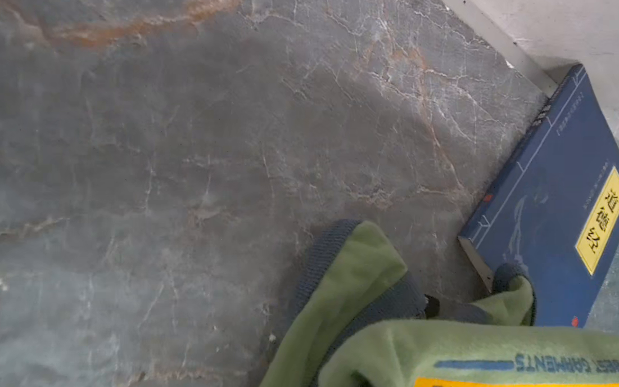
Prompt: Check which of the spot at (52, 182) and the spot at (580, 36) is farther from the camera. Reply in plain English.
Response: Of the spot at (52, 182) and the spot at (580, 36), the one with the larger depth is the spot at (580, 36).

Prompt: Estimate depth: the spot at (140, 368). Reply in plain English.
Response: The spot at (140, 368) sits 14.4 cm from the camera.

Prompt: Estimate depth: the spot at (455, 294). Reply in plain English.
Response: Measured from the camera, the spot at (455, 294) is 21.6 cm away.

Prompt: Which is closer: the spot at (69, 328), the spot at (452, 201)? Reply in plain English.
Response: Checking the spot at (69, 328) against the spot at (452, 201), the one with less depth is the spot at (69, 328).

